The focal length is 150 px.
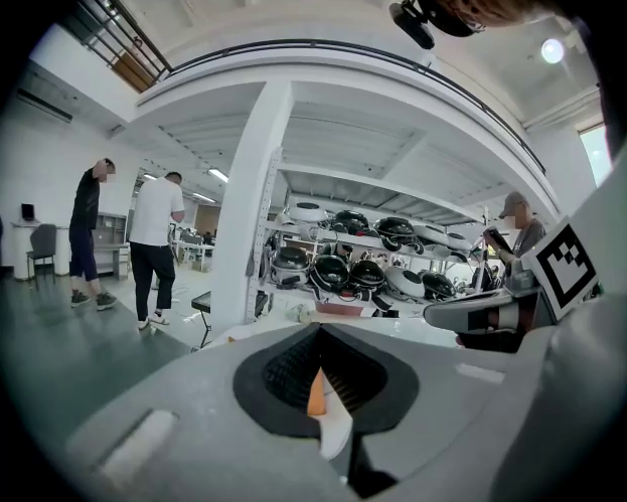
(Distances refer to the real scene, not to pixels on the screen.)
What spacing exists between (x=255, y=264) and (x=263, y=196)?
1.471 ft

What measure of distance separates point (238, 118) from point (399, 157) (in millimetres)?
2266

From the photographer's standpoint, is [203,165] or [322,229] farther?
[203,165]

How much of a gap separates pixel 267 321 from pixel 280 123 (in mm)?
1398

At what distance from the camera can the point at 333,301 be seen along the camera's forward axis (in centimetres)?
95.3

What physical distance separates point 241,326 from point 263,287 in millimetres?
284

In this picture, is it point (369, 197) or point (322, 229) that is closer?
point (322, 229)

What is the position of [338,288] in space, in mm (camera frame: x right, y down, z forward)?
(169, 251, 997)

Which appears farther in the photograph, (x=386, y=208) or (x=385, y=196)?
(x=386, y=208)

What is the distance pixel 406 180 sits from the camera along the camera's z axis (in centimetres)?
241.0

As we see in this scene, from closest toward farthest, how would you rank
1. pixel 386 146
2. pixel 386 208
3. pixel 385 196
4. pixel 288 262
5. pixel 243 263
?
pixel 243 263 → pixel 288 262 → pixel 385 196 → pixel 386 208 → pixel 386 146

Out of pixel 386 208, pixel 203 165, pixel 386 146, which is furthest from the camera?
pixel 203 165

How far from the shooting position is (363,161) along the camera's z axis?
2.255 meters

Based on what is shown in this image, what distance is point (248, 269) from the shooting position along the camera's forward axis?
941mm

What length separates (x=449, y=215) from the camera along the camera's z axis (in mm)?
1138

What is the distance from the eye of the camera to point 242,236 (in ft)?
2.850

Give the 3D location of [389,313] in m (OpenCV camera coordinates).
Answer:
(0.952, 0.784, 1.700)

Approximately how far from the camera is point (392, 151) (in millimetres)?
1810

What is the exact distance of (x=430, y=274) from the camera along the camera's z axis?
1.193 metres

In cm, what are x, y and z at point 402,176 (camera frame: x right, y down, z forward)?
(157.1, -133.4, 231.7)

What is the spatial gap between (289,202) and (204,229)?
13.259 ft

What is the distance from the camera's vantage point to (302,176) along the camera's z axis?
1074 millimetres

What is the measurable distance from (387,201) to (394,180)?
1.632 metres
